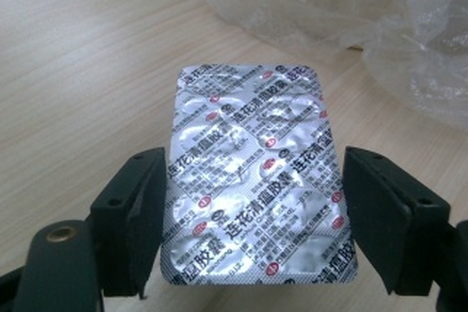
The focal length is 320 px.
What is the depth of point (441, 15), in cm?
17.0
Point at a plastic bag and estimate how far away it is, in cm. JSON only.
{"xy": [442, 28], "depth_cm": 17.0}
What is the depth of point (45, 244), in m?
0.062
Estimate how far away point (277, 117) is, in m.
0.108
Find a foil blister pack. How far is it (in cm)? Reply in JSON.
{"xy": [257, 229], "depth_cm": 8.8}
